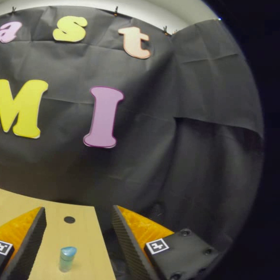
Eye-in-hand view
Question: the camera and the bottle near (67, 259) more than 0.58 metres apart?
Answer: No

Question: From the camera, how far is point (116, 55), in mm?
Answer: 738 millimetres

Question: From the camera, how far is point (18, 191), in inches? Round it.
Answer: 24 inches

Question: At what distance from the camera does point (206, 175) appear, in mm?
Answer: 798 millimetres

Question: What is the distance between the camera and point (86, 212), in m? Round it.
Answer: 0.70 metres

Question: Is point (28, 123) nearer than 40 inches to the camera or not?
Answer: Yes

